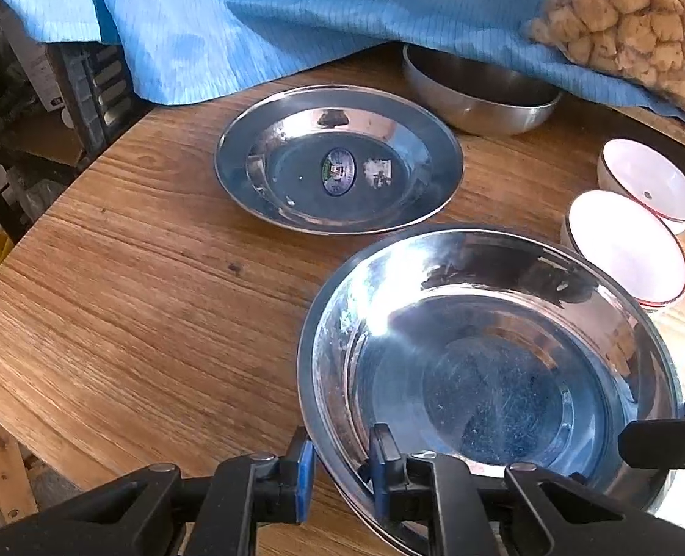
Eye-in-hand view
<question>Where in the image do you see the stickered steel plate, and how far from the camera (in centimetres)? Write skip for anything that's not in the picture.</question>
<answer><338, 160>, 30.6 cm</answer>
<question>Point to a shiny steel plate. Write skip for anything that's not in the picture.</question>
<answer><491, 371></answer>
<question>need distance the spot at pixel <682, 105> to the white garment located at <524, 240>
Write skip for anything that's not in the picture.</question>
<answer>skip</answer>
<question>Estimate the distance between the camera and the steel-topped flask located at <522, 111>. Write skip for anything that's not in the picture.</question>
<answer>skip</answer>
